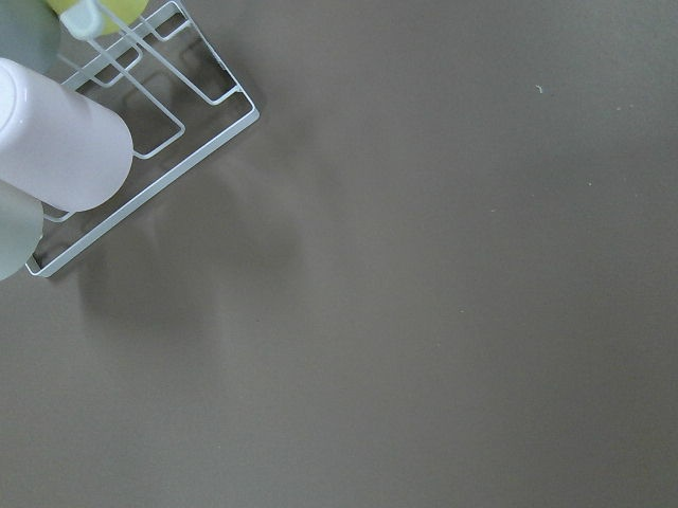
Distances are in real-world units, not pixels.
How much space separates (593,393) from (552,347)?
0.135 ft

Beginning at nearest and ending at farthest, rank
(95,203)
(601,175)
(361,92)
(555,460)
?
(95,203) → (555,460) → (601,175) → (361,92)

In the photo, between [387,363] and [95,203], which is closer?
[95,203]

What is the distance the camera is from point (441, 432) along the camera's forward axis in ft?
1.171

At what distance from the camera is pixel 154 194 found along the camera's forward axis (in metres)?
0.413

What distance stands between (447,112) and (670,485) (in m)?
0.311

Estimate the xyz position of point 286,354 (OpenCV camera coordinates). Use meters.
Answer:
(-0.041, 0.075, 0.380)

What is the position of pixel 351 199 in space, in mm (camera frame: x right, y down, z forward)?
(9, -46, 393)

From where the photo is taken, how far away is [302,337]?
1.248ft

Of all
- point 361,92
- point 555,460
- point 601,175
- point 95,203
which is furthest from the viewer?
point 361,92

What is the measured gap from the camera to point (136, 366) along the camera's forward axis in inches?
15.48

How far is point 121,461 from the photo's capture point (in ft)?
1.255

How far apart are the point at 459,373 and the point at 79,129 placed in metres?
0.297

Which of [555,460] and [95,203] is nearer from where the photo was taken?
[95,203]

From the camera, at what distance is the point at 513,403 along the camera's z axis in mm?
354

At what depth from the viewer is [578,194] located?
372mm

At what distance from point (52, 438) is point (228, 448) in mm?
146

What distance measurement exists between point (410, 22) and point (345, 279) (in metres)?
0.223

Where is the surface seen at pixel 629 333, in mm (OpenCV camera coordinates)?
(207, 55, 352)

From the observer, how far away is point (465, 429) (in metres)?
0.355

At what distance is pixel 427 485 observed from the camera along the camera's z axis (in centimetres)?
35.2

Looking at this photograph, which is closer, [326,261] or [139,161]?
[326,261]

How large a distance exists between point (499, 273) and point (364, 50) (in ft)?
0.704
